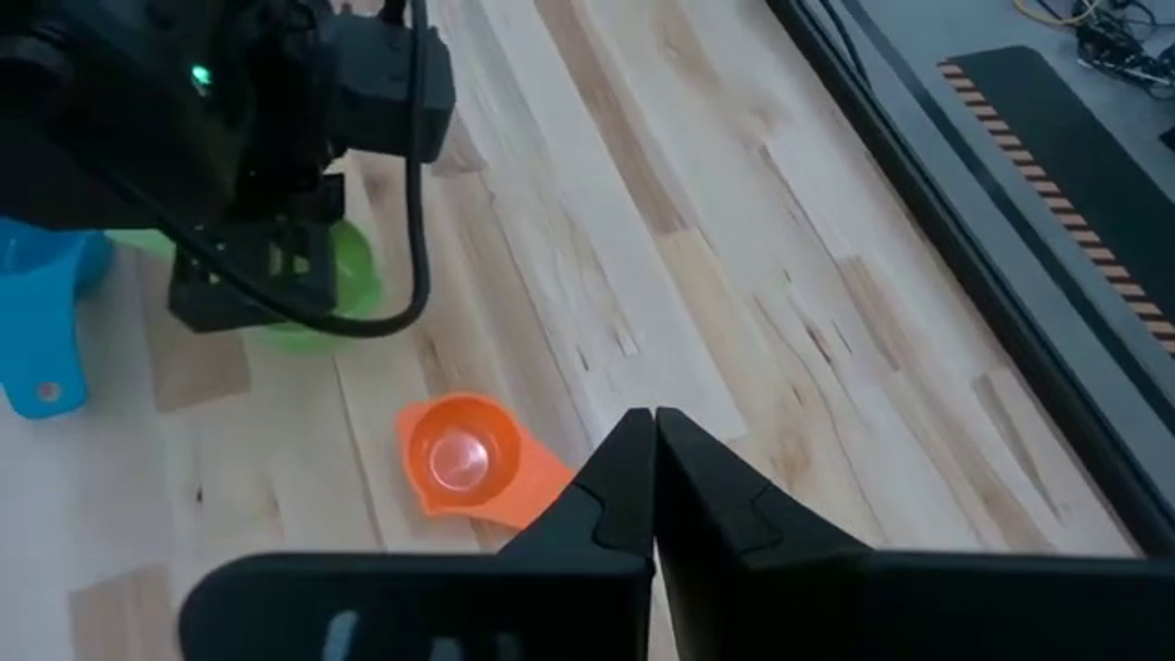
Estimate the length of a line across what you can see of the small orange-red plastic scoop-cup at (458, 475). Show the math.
True span ≈ 6.4 cm
Edge pixels: (424, 510), (514, 419)
Span in pixels = √((514 - 424)² + (510 - 419)²) = 128 px
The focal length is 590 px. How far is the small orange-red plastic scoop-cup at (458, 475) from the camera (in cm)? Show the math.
Distance = focal length · true span / span in pixels = 590 · 6.4 / 128 = 29.5 cm
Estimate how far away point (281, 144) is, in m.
0.23
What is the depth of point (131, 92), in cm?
13.2
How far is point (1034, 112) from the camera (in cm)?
205.2
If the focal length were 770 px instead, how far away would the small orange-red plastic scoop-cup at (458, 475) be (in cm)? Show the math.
Distance = focal length · true span / span in pixels = 770 · 6.4 / 128 = 38.5 cm
